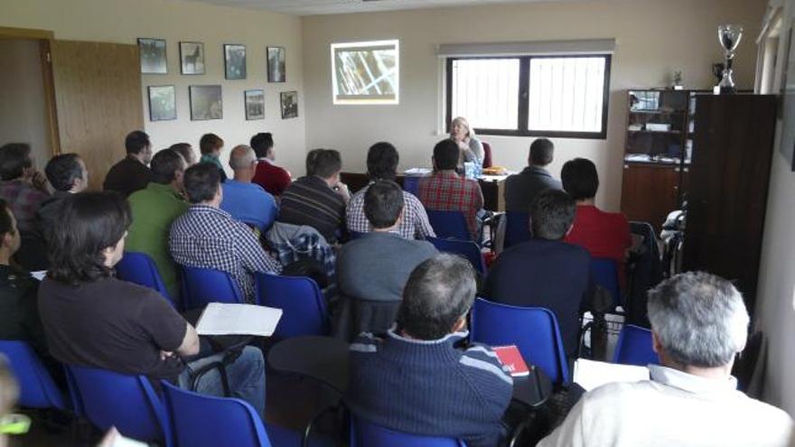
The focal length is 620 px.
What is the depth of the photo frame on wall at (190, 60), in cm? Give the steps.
Edge pixels: (191, 41), (191, 75)
Real size ≈ 40.0 cm
Size in the image = 75 − 41 = 34 px
Depth = focal length × real size / size in the image = 620 × 40.0 / 34 = 729.4 cm
